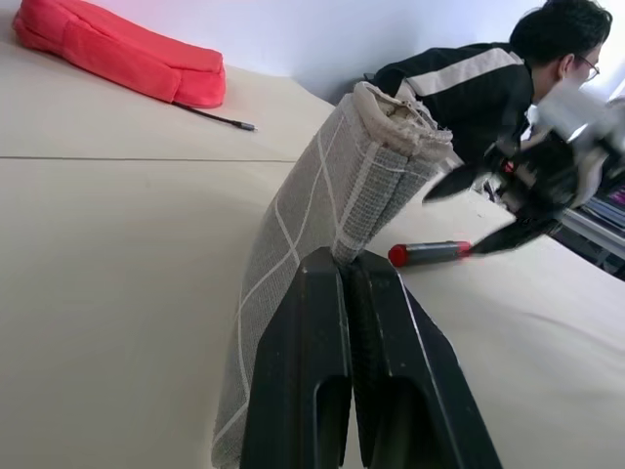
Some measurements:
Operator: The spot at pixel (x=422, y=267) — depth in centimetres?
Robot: 33.8
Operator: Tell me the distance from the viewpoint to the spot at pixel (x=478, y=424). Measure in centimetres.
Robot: 5.6
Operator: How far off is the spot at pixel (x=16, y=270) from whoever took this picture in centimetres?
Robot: 16.9
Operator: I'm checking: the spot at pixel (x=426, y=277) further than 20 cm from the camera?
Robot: Yes.
